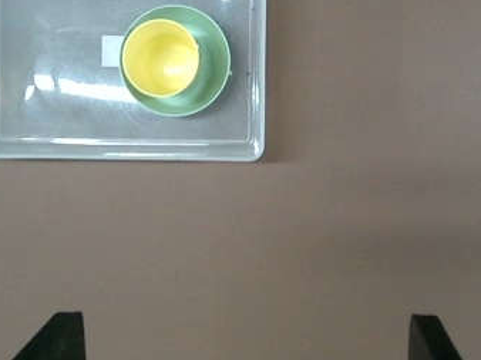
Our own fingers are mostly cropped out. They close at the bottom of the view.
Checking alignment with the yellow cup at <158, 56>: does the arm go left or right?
left
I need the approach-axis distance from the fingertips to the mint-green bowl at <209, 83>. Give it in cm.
43.1 centimeters
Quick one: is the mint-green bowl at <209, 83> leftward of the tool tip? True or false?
true
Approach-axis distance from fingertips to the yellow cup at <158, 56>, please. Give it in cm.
41.0 centimeters
